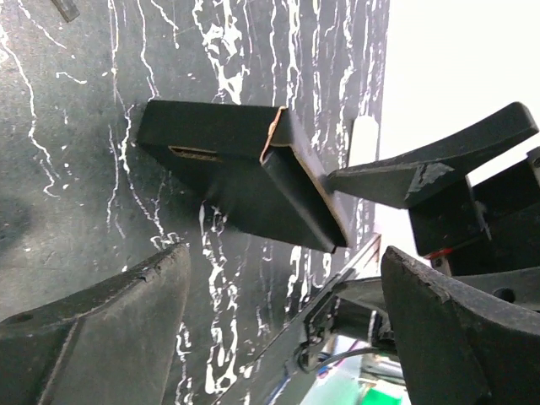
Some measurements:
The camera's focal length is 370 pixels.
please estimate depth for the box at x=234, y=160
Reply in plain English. The box at x=234, y=160 appears at a camera distance of 166 millimetres.
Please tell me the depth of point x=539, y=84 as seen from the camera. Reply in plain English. In this image, the depth of point x=539, y=84 is roughly 588 millimetres.
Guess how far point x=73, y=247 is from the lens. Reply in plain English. Judging by eye, point x=73, y=247 is 169 millimetres from the camera.
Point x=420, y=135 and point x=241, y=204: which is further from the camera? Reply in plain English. As for point x=420, y=135 and point x=241, y=204, the farther away is point x=420, y=135.
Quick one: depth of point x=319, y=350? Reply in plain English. The distance from the camera to point x=319, y=350 is 481 millimetres.
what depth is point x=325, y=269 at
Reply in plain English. The range from the camera to point x=325, y=269 is 493 millimetres.
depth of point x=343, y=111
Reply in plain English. Along the camera's viewing axis, point x=343, y=111 is 484 millimetres out.
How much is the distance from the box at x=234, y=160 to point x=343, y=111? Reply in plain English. The direct distance between the box at x=234, y=160 and point x=343, y=111 works out to 354 millimetres.
